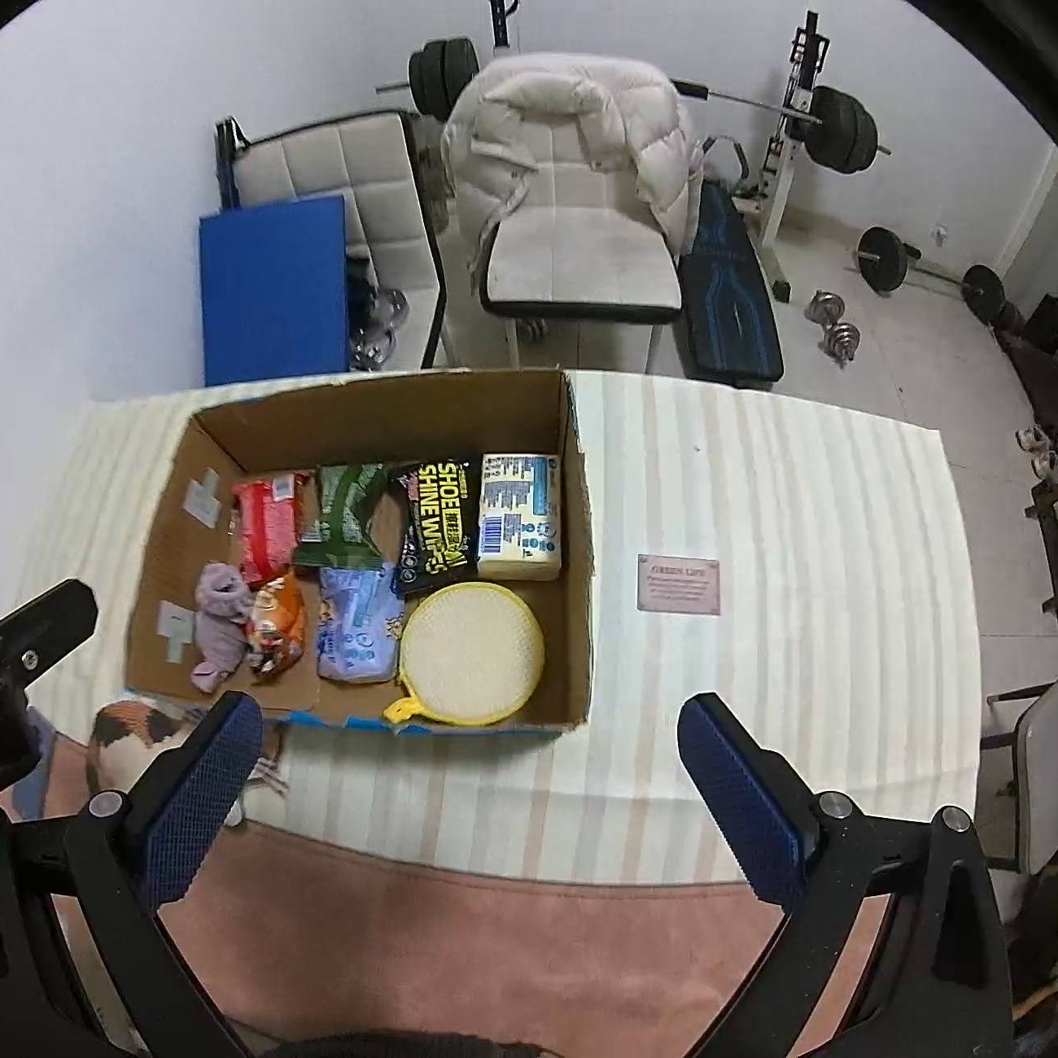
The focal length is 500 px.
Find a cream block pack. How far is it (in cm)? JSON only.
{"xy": [520, 517], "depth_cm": 35.1}
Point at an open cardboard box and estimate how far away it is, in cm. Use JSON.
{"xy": [573, 455], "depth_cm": 32.4}
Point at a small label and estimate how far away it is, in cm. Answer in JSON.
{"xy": [679, 583], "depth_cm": 37.4}
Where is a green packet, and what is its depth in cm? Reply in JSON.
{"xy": [342, 512], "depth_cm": 36.6}
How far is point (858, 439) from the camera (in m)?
0.39
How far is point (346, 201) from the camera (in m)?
0.75
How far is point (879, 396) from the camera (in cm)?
113.3
